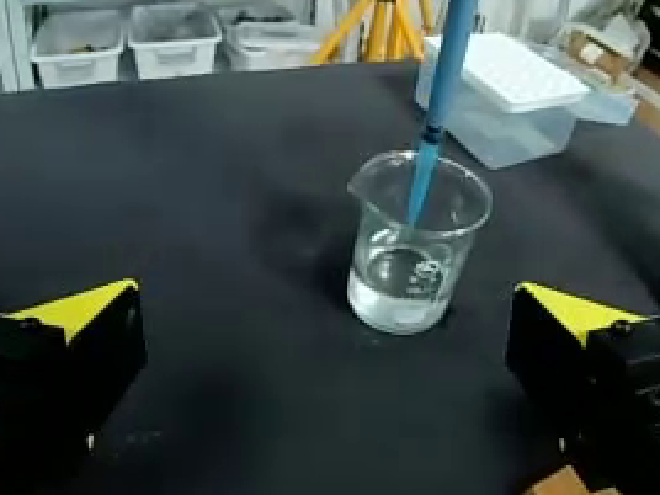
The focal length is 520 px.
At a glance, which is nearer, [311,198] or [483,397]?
[483,397]

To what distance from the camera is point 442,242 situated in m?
0.232

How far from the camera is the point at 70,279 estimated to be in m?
0.282

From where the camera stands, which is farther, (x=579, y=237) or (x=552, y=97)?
(x=552, y=97)

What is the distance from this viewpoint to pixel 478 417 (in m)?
0.250

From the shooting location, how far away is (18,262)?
11.12 inches

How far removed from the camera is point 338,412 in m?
0.248

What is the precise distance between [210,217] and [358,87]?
23.0 cm

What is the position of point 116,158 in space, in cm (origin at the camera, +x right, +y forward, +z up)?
(-16.2, 36.9, 6.1)

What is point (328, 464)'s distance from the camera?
0.746 feet

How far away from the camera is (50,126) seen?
386mm

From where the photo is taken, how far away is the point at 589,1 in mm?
2626

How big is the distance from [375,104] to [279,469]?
0.349m

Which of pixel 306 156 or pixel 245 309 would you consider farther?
pixel 306 156

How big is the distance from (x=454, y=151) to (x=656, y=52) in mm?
3077

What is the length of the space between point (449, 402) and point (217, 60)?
5.582 feet

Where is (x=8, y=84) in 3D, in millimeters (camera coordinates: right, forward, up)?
(-1056, 1402, 463)

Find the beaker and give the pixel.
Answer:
[412, 242]
